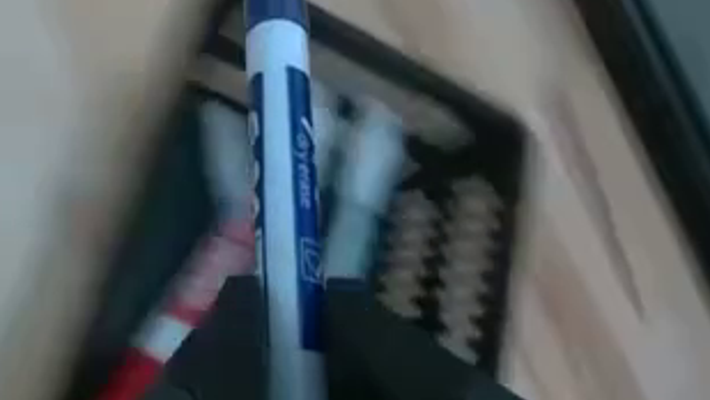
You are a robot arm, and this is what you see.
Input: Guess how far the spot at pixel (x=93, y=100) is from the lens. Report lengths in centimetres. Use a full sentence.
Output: The camera is separated from the spot at pixel (x=93, y=100) by 21.9 centimetres.
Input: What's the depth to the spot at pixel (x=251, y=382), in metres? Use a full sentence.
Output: The range from the camera to the spot at pixel (x=251, y=382) is 0.073 metres.
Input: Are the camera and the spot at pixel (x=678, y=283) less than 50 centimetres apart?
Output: yep
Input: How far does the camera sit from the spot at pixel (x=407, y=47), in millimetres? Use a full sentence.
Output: The spot at pixel (x=407, y=47) is at a depth of 295 millimetres.
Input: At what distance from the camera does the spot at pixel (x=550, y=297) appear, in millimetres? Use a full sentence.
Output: The distance from the camera to the spot at pixel (x=550, y=297) is 304 millimetres.
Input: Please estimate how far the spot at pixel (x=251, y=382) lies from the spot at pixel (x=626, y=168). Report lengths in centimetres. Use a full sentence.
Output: The direct distance between the spot at pixel (x=251, y=382) and the spot at pixel (x=626, y=168) works out to 30.1 centimetres.
